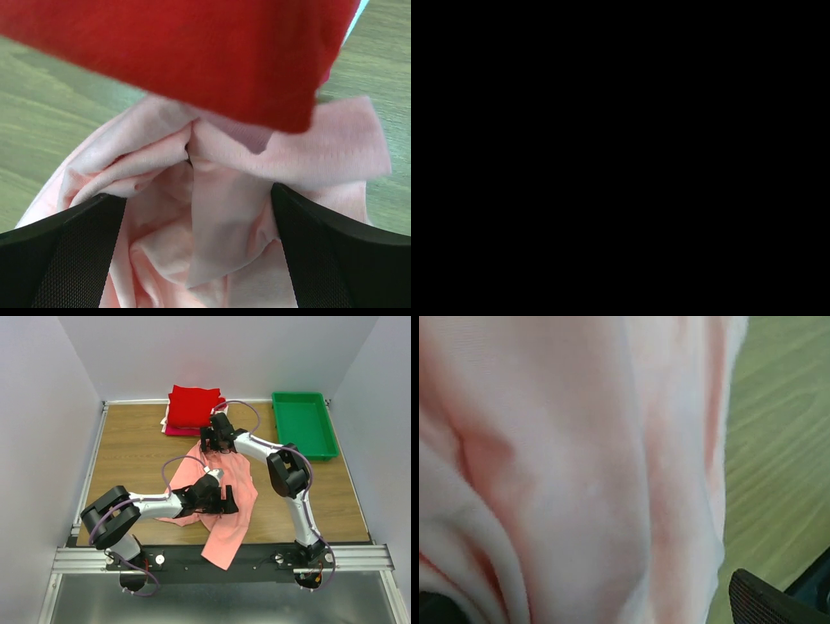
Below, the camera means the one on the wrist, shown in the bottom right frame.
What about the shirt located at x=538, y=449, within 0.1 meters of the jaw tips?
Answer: Yes
